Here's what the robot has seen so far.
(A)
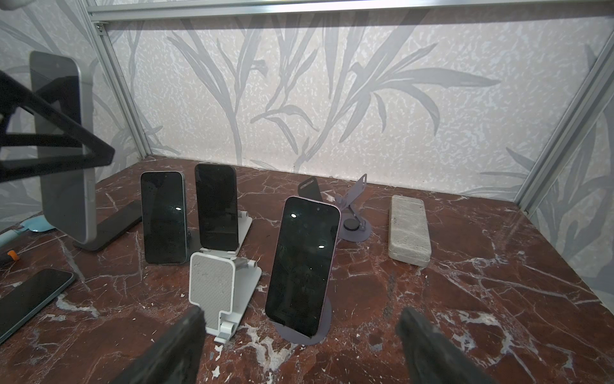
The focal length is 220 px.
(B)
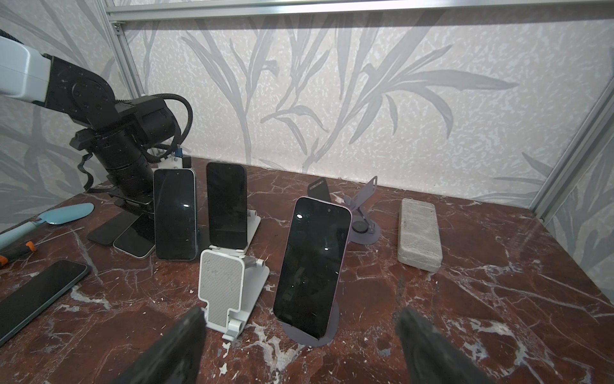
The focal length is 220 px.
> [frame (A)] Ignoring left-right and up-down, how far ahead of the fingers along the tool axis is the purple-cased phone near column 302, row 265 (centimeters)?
13.1 centimeters
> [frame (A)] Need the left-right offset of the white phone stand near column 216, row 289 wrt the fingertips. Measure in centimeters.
Left: 11.0 centimeters
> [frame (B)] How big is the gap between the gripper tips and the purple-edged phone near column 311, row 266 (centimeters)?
16.3 centimeters
